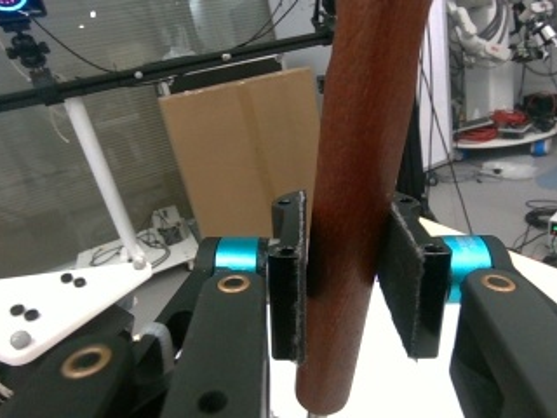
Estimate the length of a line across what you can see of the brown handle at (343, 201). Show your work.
Real span ≈ 1.7 cm
Endpoints: (314, 197), (386, 209)
Span in the image = √((386 − 314)² + (209 − 197)²) = 73 px
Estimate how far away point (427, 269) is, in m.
0.075
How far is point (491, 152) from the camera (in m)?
2.956
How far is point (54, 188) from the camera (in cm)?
237.8
